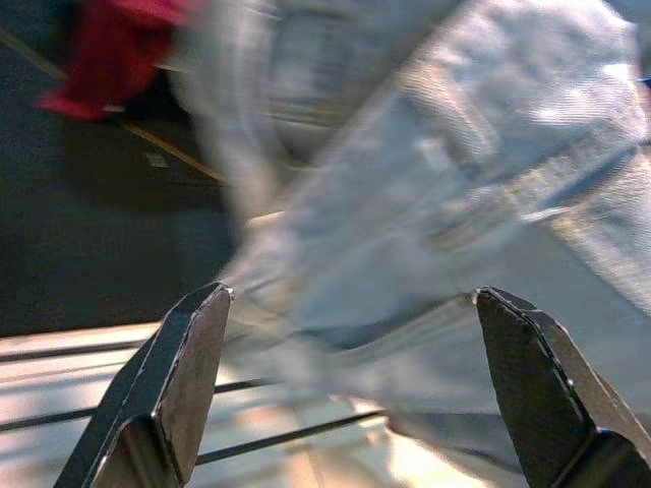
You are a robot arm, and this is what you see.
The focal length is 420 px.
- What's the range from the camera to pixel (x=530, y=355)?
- 83 mm
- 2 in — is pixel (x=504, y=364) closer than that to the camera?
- no
